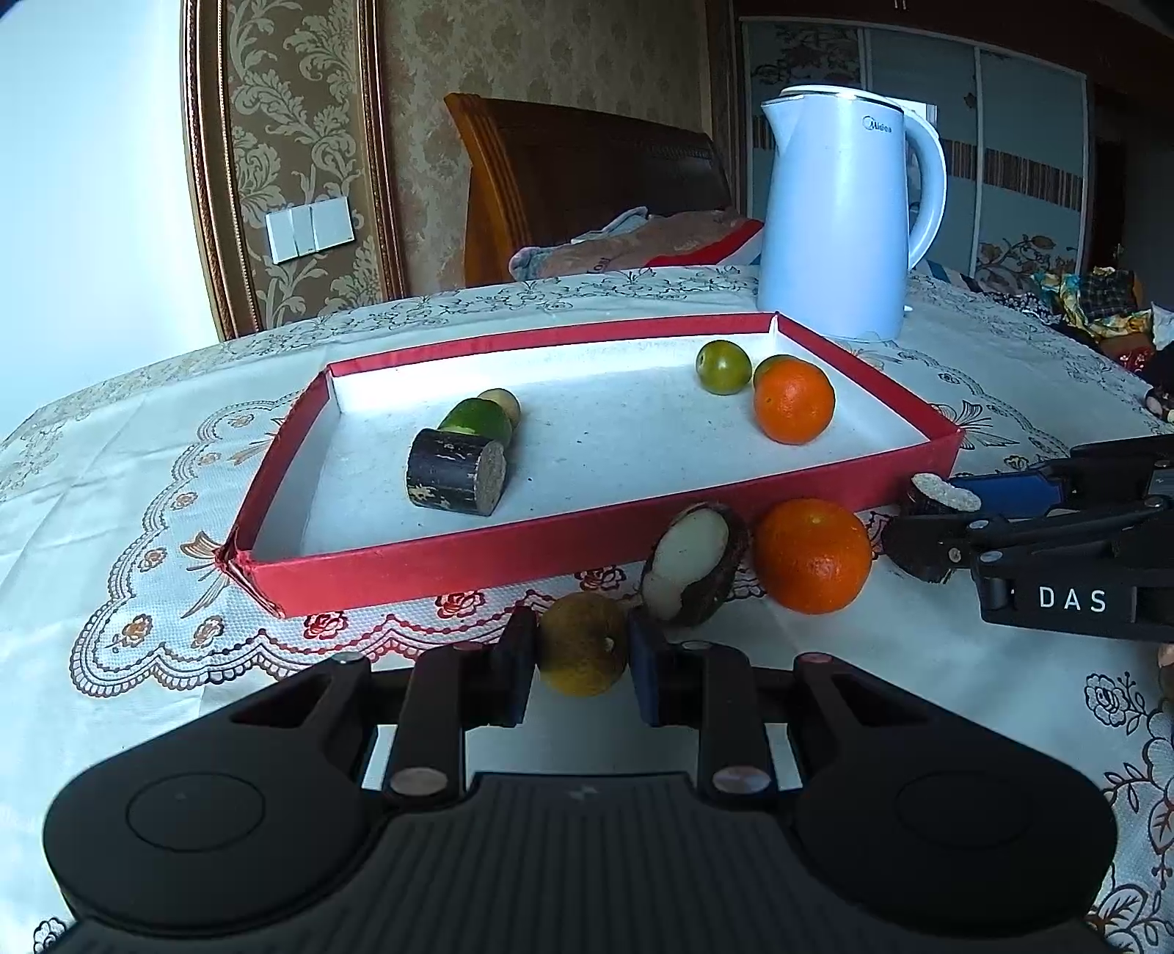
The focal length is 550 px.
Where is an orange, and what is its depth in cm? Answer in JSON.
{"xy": [793, 400], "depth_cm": 25.5}
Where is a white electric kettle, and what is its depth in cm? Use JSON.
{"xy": [843, 219], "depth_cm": 39.4}
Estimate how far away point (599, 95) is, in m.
1.508
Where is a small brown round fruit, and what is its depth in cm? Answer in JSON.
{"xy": [582, 646], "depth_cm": 13.4}
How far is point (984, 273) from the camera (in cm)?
252.7
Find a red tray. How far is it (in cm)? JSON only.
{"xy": [513, 547], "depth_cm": 18.5}
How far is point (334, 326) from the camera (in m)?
0.530
